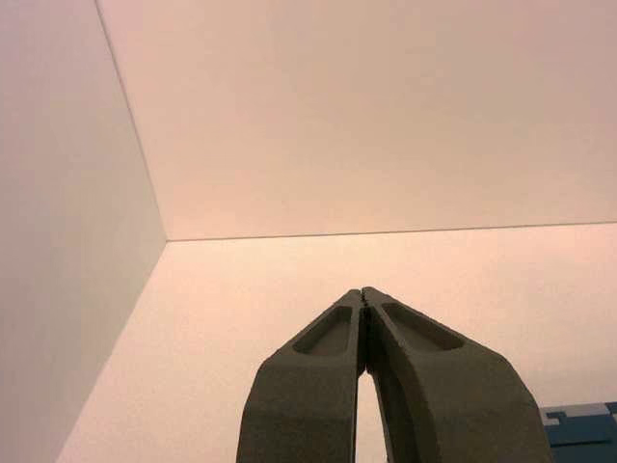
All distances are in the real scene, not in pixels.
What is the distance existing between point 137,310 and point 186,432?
0.210 meters

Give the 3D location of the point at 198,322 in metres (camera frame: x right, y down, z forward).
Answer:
(-0.145, 0.121, 0.562)

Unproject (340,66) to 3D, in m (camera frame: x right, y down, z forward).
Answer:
(0.044, -0.220, 0.554)

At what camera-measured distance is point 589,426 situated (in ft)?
1.051

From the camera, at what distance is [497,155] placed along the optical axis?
0.616m

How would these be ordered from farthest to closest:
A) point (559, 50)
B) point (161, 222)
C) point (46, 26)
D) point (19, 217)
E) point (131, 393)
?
point (161, 222) → point (559, 50) → point (131, 393) → point (46, 26) → point (19, 217)

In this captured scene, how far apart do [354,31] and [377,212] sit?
0.273m

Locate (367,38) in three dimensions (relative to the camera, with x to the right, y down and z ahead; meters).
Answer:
(0.077, -0.249, 0.533)

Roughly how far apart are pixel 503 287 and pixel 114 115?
0.573 metres

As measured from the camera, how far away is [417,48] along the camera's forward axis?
0.538m

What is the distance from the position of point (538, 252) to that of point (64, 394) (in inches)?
25.56

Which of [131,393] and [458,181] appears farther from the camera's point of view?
[458,181]

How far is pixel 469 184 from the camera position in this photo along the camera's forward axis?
0.643m

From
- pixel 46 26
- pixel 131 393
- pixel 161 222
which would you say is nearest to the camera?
pixel 46 26

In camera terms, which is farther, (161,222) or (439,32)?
(161,222)

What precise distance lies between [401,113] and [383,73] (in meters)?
0.062

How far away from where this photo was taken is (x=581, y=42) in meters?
0.526

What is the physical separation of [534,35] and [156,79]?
1.644ft

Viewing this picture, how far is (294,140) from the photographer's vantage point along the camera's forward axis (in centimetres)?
61.2

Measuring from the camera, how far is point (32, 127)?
1.355ft

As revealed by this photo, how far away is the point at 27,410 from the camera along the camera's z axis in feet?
1.299

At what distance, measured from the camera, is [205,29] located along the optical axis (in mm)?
536

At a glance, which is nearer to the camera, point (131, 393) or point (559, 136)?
point (131, 393)
